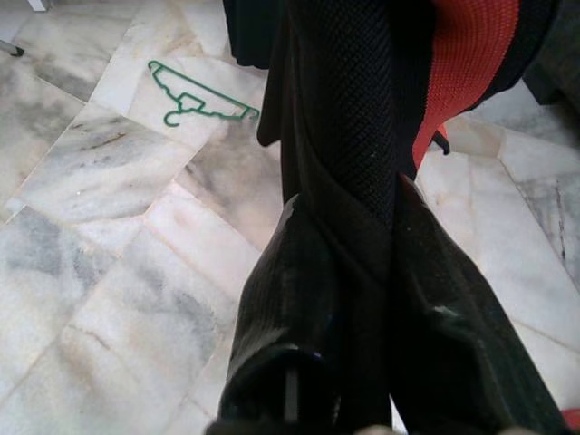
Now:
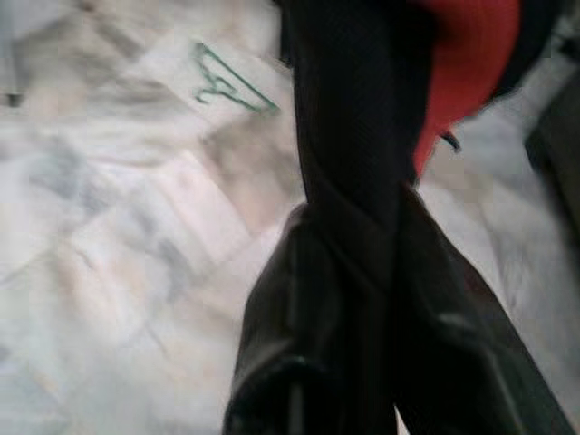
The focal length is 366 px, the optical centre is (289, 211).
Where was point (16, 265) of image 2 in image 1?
[22, 368]
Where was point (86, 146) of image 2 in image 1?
[61, 210]
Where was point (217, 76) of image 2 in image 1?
[180, 93]
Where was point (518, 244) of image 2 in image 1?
[551, 190]
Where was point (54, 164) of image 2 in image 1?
[32, 240]
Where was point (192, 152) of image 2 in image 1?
[179, 184]
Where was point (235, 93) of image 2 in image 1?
[205, 106]
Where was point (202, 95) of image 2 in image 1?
[171, 118]
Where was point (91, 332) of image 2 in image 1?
[127, 419]
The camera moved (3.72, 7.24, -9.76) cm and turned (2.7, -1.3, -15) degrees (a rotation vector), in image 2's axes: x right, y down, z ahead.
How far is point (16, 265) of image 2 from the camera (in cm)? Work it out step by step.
Same point in image 1: (22, 368)
Lens distortion: small
With the camera's turn undone = (22, 368) rotated by (-2.7, 1.3, 15) degrees = (-3, 312)
Shift in y = 312 - 265 = 47 px
Pixels from centre = 312 - 211 = 101 px
Depth = (focal length · move down - pixels from centre · move ahead) / shift = (366 · 7.24 - 101 · (-9.76)) / 47 = (2649.84 - (-985.76)) / 47 = 3635.6 / 47 = 77.4 cm
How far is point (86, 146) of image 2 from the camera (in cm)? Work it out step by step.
Same point in image 1: (61, 210)
Lens distortion: small
With the camera's turn undone = (61, 210) rotated by (-2.7, 1.3, 15) degrees = (79, 170)
Shift in y = 170 - 146 = 24 px
Pixels from centre = 170 - 211 = -41 px
Depth = (focal length · move down - pixels from centre · move ahead) / shift = (366 · 7.24 - (-41) · (-9.76)) / 24 = (2649.84 - 400.16) / 24 = 2249.68 / 24 = 93.7 cm
